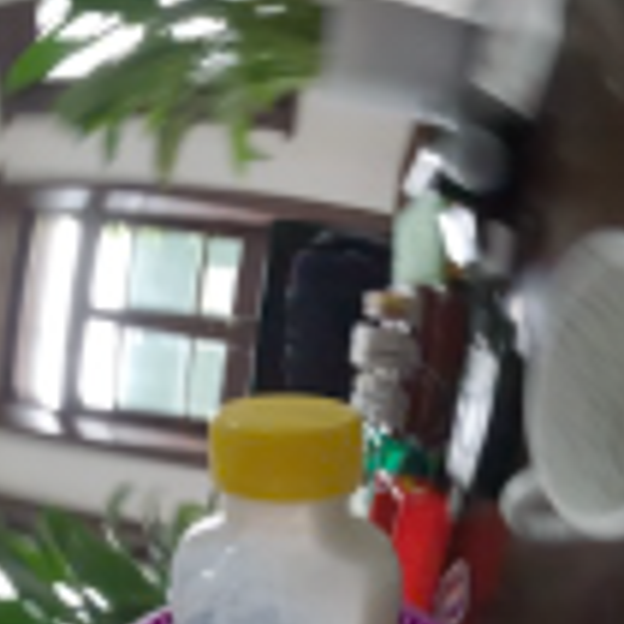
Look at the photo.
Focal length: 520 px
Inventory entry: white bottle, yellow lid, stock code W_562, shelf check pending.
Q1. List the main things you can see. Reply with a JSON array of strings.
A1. ["white bottle with a yellow cap", "window with a dark frame", "green leaves", "red object", "pale rounded object", "dark boxy object"]

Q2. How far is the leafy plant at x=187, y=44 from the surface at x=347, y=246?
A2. Roughly 50.1 cm in a straight line.

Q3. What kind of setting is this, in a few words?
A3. Indoors, in a cluttered room

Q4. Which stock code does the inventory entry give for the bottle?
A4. The stock code given for the bottle is W_562.

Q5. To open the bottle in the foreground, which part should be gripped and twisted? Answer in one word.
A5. Cap

